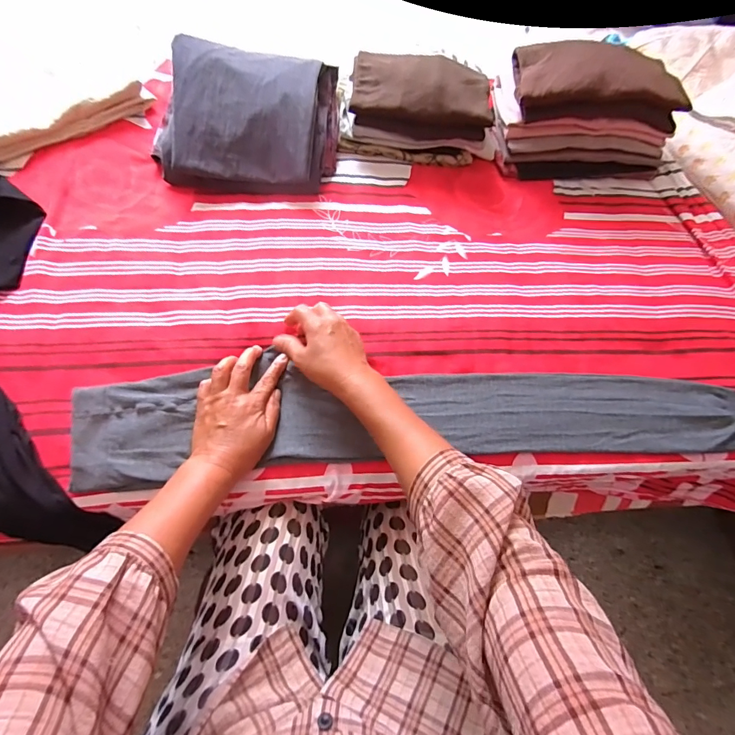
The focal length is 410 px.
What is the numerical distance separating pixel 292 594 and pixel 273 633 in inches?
1.57

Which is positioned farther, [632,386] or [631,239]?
[631,239]

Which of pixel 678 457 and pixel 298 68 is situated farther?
pixel 298 68

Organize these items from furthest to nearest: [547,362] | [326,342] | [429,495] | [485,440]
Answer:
1. [547,362]
2. [485,440]
3. [326,342]
4. [429,495]

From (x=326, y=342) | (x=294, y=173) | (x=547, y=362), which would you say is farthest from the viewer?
(x=294, y=173)

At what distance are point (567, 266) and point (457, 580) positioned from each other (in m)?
0.504

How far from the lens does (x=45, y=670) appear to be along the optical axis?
0.249 metres

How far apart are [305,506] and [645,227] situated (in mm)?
722

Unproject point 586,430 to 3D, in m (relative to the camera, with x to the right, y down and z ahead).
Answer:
(0.282, 0.081, 0.527)

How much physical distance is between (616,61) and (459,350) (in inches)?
22.07

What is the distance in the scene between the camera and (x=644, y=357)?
1.908 ft

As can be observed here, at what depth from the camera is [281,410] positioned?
0.510m

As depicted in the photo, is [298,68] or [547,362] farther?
[298,68]

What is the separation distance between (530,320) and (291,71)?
541mm

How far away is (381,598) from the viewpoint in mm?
474

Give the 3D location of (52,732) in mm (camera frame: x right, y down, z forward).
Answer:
(-179, 207, 232)

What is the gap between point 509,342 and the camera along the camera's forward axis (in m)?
0.569

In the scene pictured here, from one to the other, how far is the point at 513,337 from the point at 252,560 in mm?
435

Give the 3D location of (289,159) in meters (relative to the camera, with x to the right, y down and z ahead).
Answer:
(-0.120, -0.322, 0.632)

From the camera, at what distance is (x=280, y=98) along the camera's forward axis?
0.637 metres

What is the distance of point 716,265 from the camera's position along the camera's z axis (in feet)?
2.167

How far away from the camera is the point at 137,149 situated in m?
0.680

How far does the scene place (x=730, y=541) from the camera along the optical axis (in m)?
0.939
